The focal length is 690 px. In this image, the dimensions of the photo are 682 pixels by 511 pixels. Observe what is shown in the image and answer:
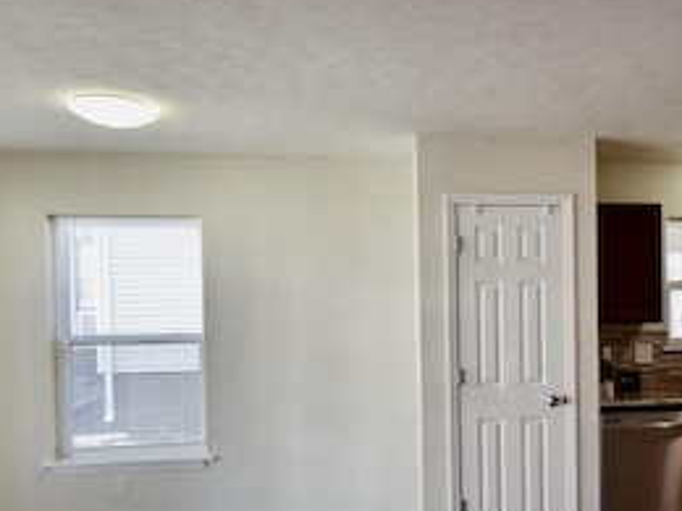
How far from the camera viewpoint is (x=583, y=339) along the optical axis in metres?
3.84

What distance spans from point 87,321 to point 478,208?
8.48 ft

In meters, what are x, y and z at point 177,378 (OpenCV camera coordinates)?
(-0.99, 0.82, 4.73)

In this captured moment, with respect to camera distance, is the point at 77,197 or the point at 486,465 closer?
the point at 486,465

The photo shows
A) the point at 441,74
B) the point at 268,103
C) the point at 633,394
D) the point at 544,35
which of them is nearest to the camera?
the point at 544,35

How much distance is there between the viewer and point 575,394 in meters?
3.81

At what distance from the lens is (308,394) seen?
182 inches

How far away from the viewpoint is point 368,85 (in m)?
3.24

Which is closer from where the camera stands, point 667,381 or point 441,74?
point 441,74

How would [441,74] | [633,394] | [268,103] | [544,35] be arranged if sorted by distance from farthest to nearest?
[633,394]
[268,103]
[441,74]
[544,35]

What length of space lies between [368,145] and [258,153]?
750 mm

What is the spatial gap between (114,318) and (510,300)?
253cm

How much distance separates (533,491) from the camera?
3.78 metres

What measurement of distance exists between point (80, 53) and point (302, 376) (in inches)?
91.0

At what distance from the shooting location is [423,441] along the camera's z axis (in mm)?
3848

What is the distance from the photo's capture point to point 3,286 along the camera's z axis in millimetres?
4842

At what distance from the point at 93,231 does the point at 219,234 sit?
79cm

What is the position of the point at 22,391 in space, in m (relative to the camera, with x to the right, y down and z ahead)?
(-1.89, 0.88, 4.76)

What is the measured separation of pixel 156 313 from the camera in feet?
15.7

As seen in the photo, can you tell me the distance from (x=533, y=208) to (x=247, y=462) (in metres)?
2.44

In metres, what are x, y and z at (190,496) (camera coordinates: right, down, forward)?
(-0.91, 1.57, 4.60)

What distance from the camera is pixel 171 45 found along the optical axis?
296cm
